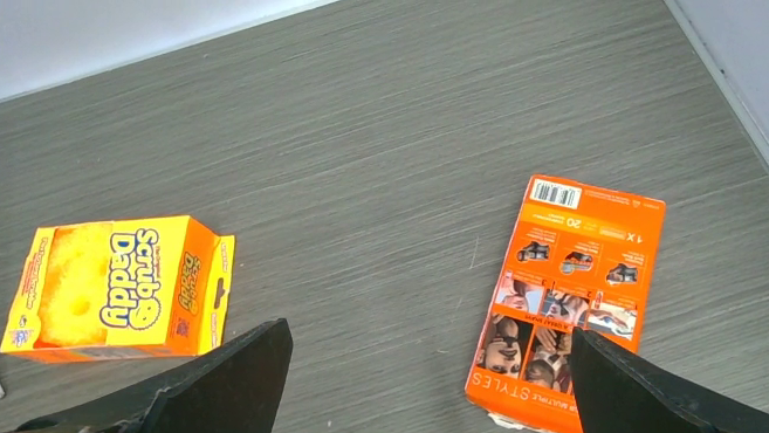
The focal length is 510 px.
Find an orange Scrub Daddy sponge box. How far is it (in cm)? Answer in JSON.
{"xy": [125, 280], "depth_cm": 37.8}
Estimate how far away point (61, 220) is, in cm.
45.8
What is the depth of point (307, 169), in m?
0.445
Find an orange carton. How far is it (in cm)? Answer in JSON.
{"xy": [574, 282], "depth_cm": 35.3}
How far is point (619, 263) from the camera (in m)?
0.354
